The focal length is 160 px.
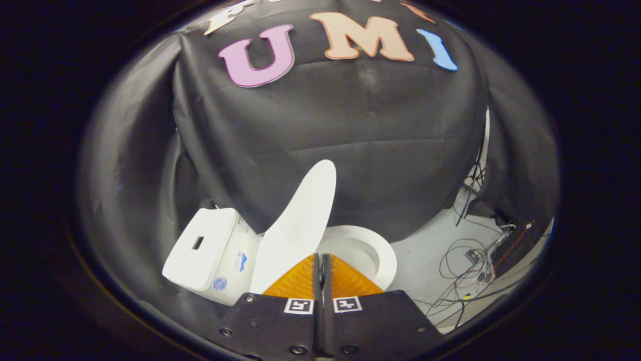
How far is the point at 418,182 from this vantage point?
659 millimetres

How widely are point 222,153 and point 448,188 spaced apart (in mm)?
1120

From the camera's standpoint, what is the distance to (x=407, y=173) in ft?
2.076

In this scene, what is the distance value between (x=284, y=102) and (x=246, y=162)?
1.066 ft

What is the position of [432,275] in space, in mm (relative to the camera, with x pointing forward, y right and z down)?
(537, 544, 528)

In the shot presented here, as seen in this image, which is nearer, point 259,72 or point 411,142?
point 259,72

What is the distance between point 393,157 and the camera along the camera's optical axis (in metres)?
0.594

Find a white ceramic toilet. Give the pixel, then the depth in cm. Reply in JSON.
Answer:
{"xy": [370, 250], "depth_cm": 47.8}

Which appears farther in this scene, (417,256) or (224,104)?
(417,256)

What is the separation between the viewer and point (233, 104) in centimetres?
47.1

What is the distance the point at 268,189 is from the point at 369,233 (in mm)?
479

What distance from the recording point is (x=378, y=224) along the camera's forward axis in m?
0.833

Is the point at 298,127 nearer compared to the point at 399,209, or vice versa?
the point at 298,127

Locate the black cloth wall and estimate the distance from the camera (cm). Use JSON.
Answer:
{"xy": [340, 130], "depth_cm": 54.1}

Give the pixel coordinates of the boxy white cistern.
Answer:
(205, 248)

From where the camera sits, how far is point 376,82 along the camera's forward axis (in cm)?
42.4

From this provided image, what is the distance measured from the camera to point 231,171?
61.8 cm

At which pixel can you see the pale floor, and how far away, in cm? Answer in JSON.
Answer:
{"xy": [425, 265], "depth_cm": 60.2}

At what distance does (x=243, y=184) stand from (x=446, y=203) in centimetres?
113.5

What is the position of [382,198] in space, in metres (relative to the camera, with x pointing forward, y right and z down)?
(0.717, 0.268, 0.075)

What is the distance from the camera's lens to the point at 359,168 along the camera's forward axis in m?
0.629
